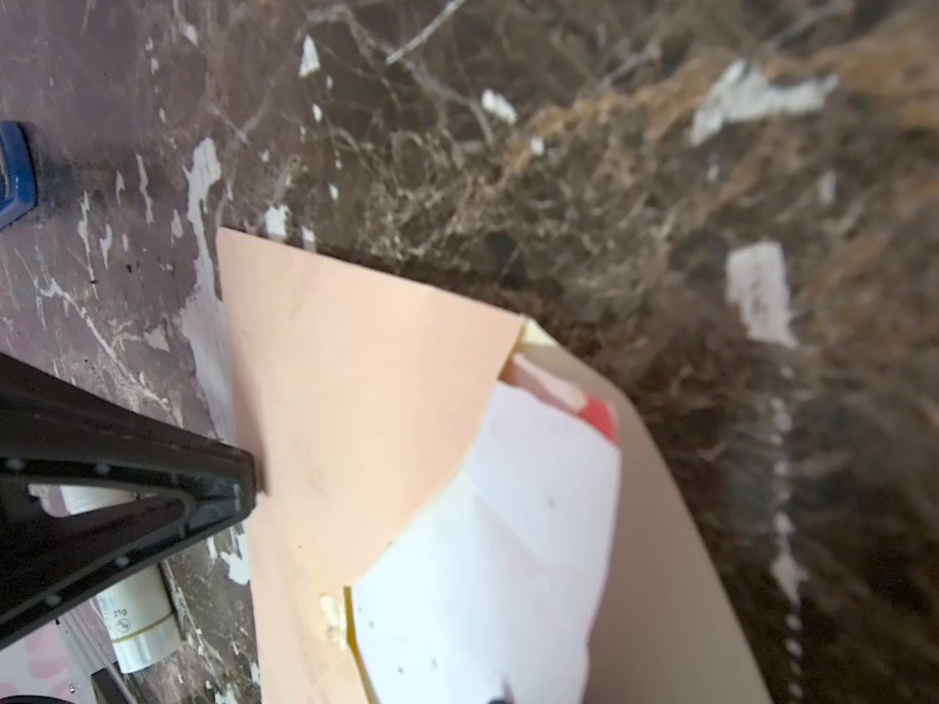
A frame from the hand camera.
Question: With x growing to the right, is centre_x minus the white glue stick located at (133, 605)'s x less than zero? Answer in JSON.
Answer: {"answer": "no"}

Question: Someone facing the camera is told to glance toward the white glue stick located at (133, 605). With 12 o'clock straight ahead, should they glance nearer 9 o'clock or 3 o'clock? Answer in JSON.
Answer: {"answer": "3 o'clock"}

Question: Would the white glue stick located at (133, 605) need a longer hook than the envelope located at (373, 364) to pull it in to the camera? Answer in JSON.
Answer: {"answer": "yes"}

